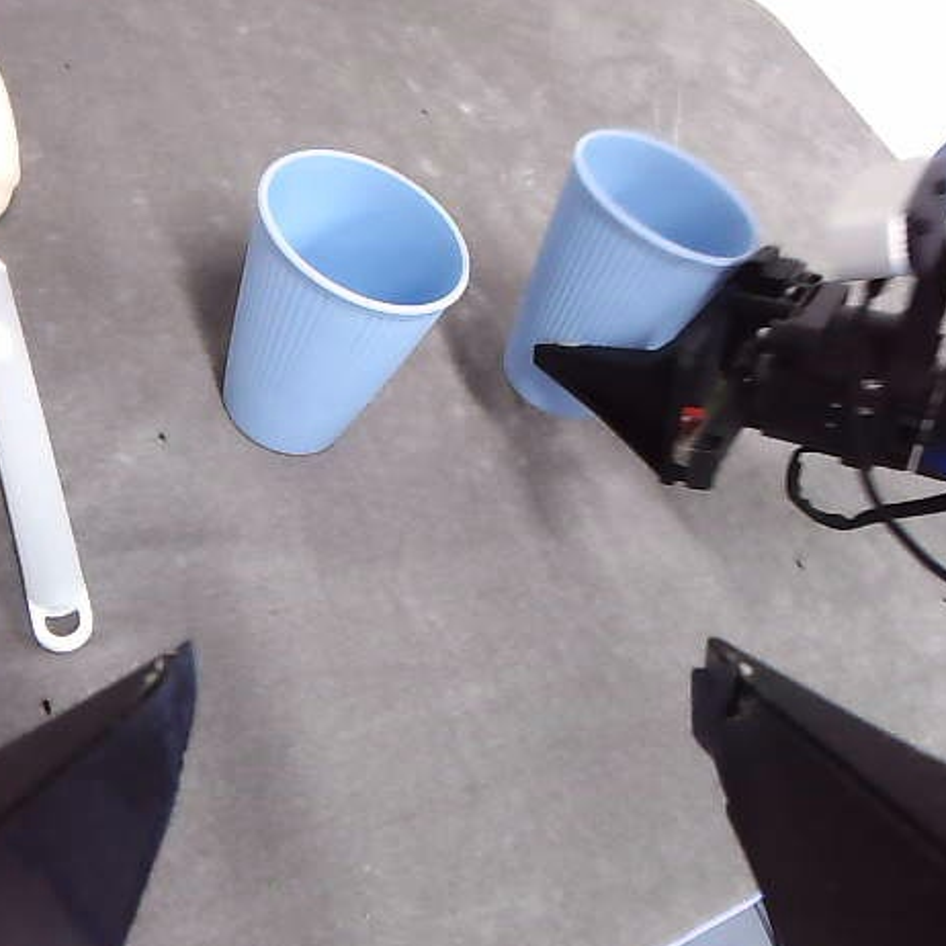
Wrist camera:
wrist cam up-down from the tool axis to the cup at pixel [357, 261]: 23 millimetres up.
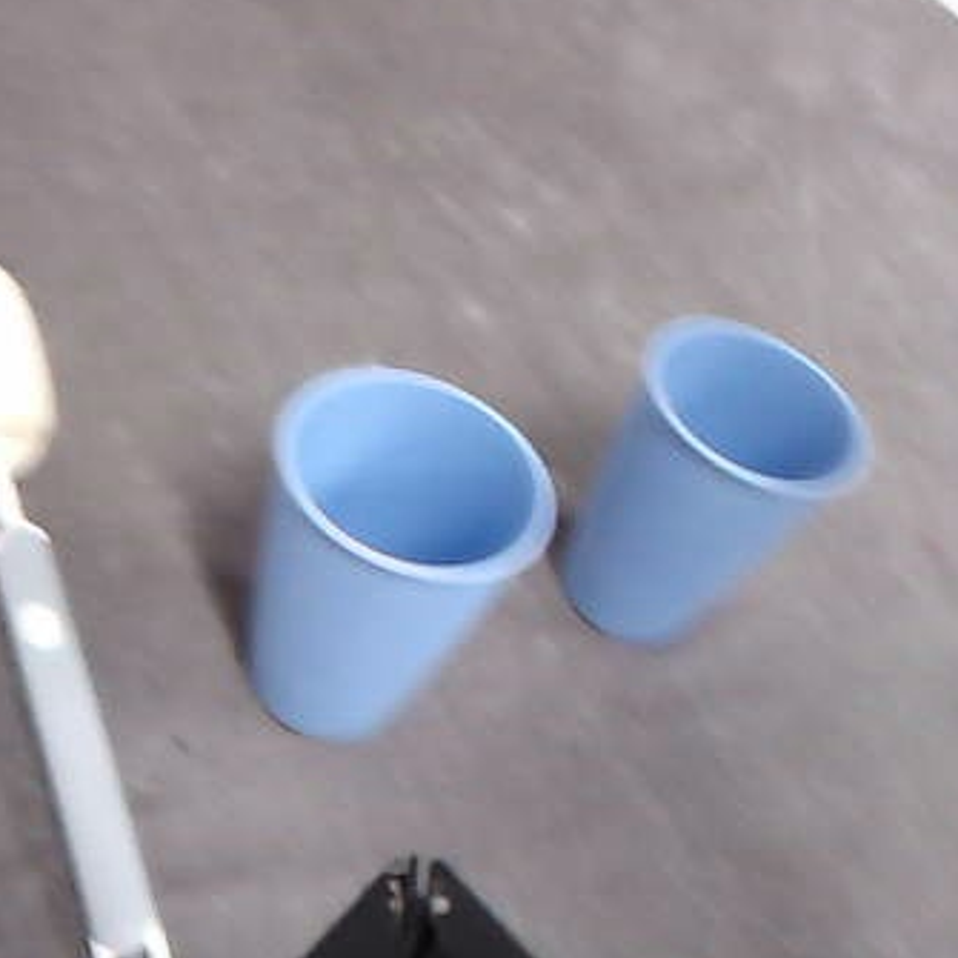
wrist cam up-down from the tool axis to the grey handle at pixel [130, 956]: 144 millimetres down.
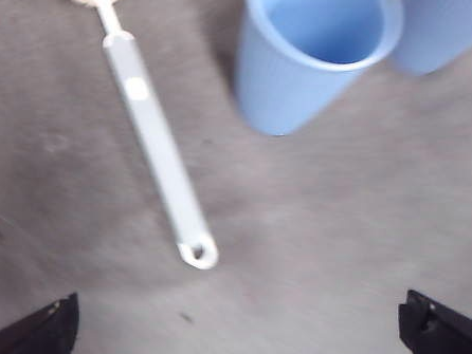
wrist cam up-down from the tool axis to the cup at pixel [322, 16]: 81 millimetres up.
